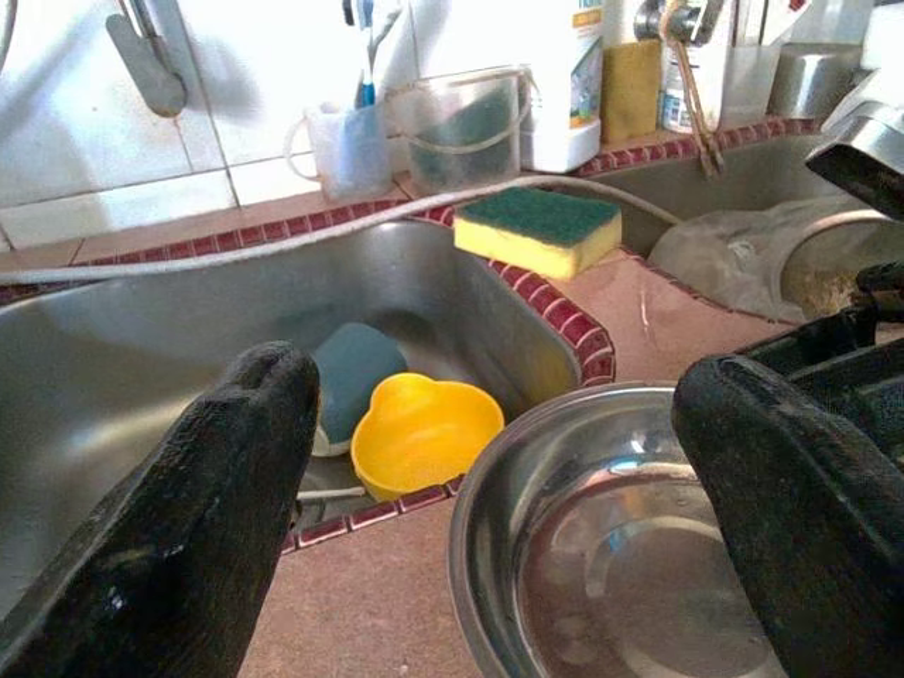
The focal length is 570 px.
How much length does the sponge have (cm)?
11.4 centimeters
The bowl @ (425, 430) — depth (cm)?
44.7 centimeters
